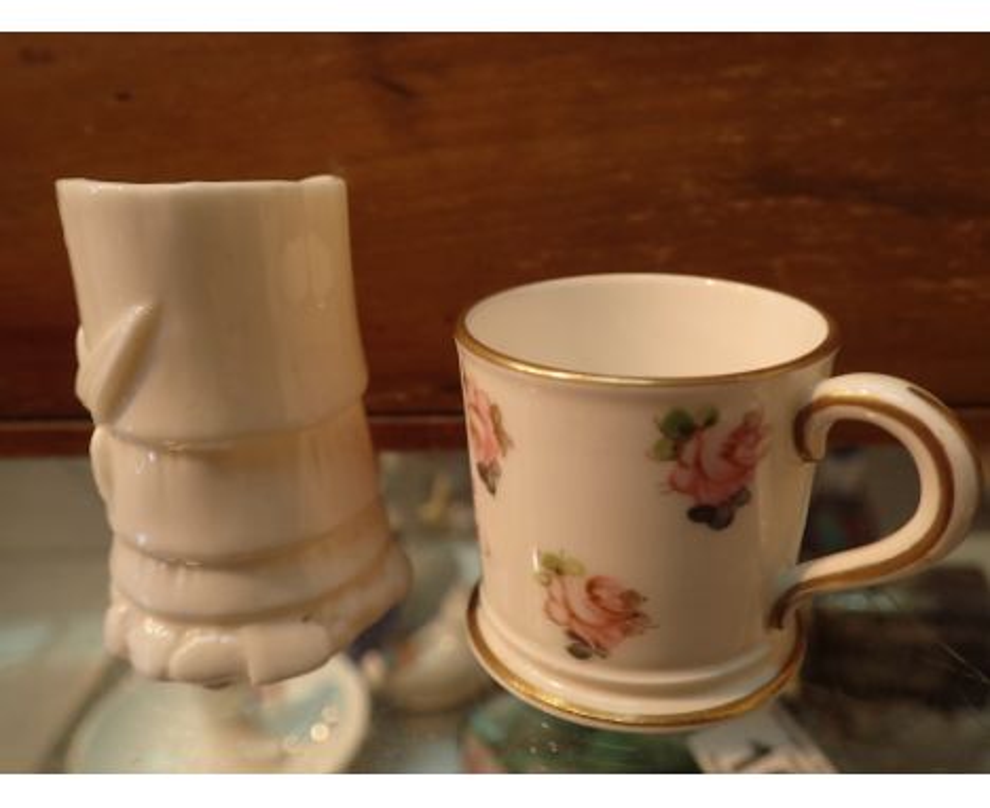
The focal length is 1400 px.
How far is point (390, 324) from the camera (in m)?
0.23
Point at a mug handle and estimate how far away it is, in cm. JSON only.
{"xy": [933, 476], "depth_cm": 15.5}
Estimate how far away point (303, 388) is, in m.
0.17
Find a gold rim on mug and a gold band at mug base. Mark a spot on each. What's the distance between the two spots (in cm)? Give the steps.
Gold rim on mug: at (629, 379), depth ≈ 15.3 cm
Gold band at mug base: at (629, 720), depth ≈ 16.8 cm
Difference in the image plane ≈ 4.1 cm
Depth difference = 16.8 - 15.3 = 1.5 cm
Straight-line distance = sqrt(difference in the image plane^2 + depth difference^2) = sqrt(4.1^2 + 1.5^2) = 4.4 cm
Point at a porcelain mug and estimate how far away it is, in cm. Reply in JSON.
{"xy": [671, 491], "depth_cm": 15.8}
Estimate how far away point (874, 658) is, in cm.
18.6
